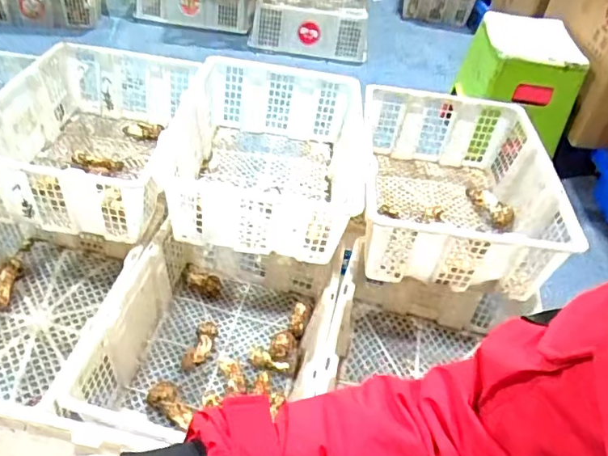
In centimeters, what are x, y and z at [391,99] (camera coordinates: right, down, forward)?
(19.2, -28.2, 114.0)

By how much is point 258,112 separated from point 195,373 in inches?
23.33

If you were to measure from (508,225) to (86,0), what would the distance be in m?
1.469

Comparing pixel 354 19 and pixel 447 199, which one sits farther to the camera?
pixel 354 19

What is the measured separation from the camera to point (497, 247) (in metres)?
0.857

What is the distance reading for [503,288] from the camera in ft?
3.065

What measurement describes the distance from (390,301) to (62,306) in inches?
26.03

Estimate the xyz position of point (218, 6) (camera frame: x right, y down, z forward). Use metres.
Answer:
(-0.297, -0.770, 1.775)

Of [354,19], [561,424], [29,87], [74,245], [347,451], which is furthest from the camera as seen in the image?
[354,19]

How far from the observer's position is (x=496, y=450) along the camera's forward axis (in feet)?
1.114

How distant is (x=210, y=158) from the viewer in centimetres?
110.5

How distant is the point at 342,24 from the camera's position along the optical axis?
1.811m

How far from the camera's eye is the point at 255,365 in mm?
934

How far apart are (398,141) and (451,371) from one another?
0.855m

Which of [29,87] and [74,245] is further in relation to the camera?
[74,245]

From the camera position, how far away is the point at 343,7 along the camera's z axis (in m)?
1.777

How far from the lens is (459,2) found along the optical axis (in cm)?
221.9

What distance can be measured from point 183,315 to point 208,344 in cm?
10.2

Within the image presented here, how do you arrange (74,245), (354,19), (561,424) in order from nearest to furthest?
(561,424) → (74,245) → (354,19)

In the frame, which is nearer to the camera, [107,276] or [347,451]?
[347,451]

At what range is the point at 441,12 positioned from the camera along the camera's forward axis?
2242 millimetres

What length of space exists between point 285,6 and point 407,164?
2.659 feet

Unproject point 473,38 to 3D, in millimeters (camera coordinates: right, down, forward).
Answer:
(609, -684, 1889)
